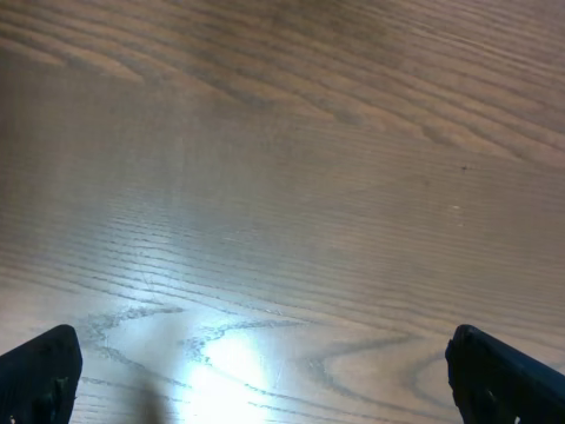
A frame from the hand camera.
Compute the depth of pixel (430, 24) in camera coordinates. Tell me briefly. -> About 33.4 centimetres.
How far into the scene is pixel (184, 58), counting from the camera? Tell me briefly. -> Approximately 30.2 centimetres.
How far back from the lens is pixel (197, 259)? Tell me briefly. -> That's 32.6 centimetres.
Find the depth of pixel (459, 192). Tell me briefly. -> Maybe 36.1 centimetres.
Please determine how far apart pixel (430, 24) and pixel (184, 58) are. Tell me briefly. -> I'd say 21.2 centimetres.
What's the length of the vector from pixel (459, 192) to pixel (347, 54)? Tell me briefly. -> Roughly 16.1 centimetres.
